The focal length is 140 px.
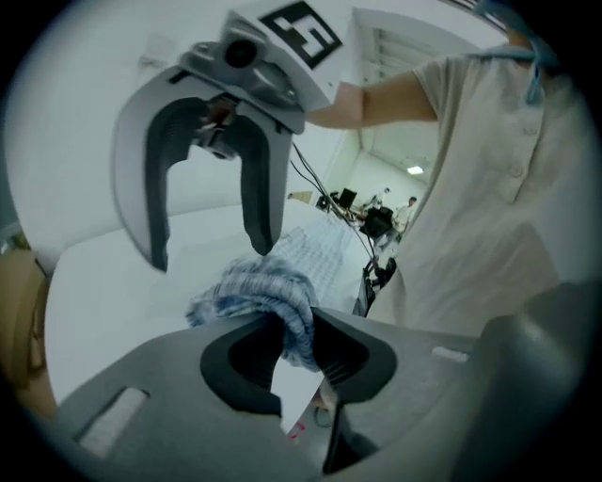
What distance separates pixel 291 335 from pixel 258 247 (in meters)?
0.072

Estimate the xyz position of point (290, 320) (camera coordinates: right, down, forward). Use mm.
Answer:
(-5, 59, 93)

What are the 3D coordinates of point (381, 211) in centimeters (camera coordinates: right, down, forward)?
(144.9, -46.9, 223.7)

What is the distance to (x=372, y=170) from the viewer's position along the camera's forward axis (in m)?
4.351

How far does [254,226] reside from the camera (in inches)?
4.03

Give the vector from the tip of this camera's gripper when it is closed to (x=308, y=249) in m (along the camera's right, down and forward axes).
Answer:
(0.027, -0.017, 0.371)

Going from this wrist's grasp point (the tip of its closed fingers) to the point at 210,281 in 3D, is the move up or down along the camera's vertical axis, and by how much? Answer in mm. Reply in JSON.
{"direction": "down", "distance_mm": 40}

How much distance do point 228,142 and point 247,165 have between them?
25 millimetres

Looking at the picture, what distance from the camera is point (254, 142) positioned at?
0.276 feet

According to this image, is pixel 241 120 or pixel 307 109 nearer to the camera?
pixel 241 120

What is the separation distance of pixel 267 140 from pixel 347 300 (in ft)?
1.282

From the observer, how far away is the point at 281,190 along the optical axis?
0.338ft

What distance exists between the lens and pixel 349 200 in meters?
3.645

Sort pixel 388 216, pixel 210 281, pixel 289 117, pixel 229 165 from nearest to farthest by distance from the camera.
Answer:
1. pixel 289 117
2. pixel 210 281
3. pixel 229 165
4. pixel 388 216

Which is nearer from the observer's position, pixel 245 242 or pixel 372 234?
pixel 245 242

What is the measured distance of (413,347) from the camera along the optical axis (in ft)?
0.142

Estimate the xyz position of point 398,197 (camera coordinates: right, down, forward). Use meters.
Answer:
(3.458, -1.418, 4.200)

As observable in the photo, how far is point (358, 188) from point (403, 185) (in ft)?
5.272

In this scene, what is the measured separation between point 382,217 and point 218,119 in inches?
103.41

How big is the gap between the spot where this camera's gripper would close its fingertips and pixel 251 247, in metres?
0.331

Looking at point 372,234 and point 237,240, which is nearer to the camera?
point 237,240

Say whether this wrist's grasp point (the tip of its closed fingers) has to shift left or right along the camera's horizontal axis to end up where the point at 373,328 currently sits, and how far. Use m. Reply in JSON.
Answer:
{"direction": "right", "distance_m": 0.034}

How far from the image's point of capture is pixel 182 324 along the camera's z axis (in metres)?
0.180

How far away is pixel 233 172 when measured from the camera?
60.1cm

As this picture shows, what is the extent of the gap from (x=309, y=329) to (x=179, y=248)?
1.245ft

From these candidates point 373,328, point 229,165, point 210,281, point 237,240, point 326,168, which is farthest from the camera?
point 326,168

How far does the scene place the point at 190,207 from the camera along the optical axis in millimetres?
487
